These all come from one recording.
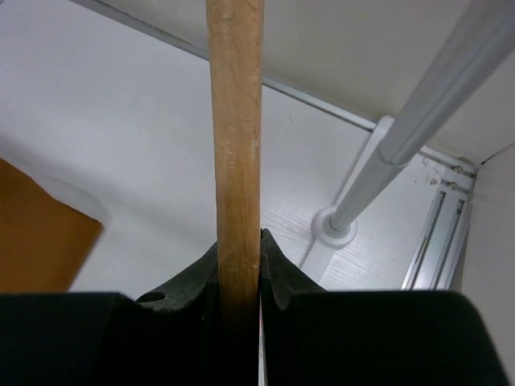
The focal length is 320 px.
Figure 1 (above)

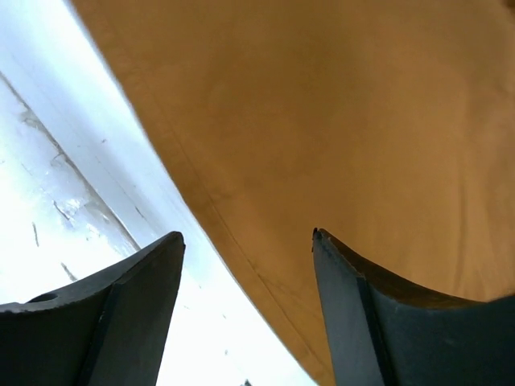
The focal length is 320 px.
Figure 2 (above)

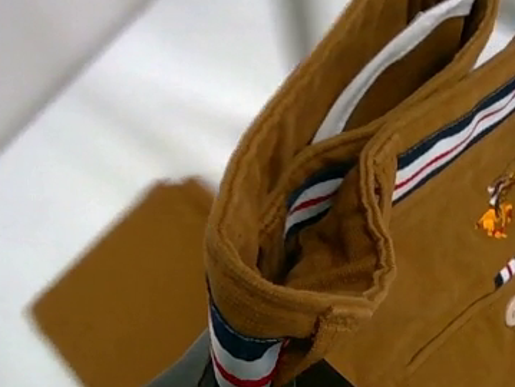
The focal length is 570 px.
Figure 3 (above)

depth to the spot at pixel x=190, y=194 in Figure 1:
0.46 metres
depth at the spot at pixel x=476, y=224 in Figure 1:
0.43 metres
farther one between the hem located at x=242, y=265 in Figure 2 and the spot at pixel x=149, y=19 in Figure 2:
The hem located at x=242, y=265 in Figure 2
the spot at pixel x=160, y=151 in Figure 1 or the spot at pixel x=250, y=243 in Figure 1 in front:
The spot at pixel x=250, y=243 in Figure 1
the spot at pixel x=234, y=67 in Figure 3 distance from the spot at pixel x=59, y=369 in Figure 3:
0.33 metres
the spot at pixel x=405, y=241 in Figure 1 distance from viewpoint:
0.44 metres
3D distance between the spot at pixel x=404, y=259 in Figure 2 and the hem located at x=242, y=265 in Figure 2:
0.14 metres
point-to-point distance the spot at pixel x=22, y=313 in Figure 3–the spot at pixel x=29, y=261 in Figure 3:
0.05 metres
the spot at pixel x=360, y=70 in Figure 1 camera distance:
0.42 metres
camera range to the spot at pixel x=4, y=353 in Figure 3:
0.51 metres
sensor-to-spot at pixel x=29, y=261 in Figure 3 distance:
0.54 metres
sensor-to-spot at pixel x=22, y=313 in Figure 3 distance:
0.52 metres
